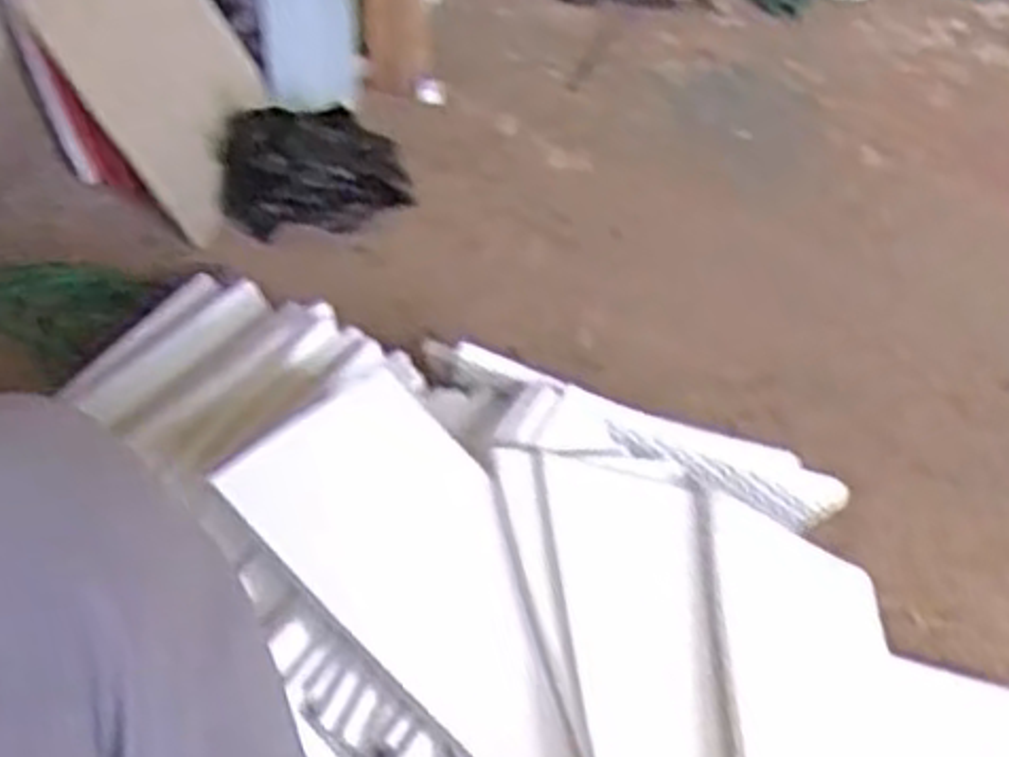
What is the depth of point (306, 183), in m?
1.303
